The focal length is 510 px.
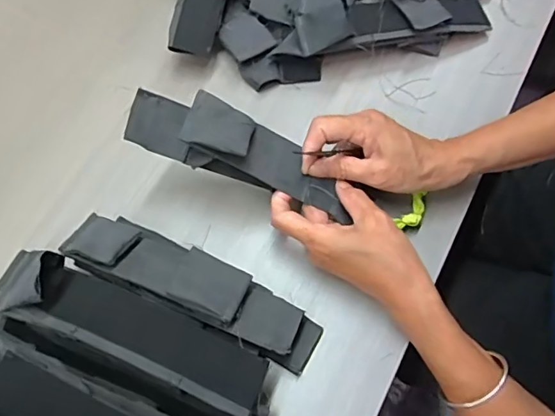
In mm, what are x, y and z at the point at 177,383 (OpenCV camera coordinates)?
(-68, 119, 347)

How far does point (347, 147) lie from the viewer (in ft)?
1.388

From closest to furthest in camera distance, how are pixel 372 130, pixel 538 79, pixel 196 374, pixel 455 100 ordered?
pixel 196 374 → pixel 372 130 → pixel 455 100 → pixel 538 79

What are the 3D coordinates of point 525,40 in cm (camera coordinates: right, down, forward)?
(25.5, -17.3, 52.2)

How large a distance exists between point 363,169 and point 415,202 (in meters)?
0.067

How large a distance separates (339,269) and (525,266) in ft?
0.945

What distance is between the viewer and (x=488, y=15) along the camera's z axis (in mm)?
536

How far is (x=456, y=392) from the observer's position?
0.368 meters

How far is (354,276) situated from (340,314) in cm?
4.8

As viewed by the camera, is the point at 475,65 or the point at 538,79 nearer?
the point at 475,65

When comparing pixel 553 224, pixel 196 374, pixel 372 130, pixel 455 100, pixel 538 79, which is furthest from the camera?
pixel 538 79

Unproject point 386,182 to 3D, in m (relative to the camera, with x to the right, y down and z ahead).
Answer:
(0.088, -0.020, 0.411)

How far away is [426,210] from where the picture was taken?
17.90 inches

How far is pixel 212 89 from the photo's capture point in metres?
0.519

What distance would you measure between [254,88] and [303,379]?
28.0 centimetres

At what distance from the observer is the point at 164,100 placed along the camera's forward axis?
40.6 cm

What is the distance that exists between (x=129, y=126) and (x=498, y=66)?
1.204 ft

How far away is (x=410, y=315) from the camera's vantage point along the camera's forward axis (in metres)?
0.378

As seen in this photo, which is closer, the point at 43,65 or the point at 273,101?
the point at 273,101

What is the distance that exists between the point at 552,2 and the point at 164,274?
48.7 centimetres

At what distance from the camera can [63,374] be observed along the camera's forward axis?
30.5cm

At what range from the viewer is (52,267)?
362 millimetres

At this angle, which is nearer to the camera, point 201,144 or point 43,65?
point 201,144
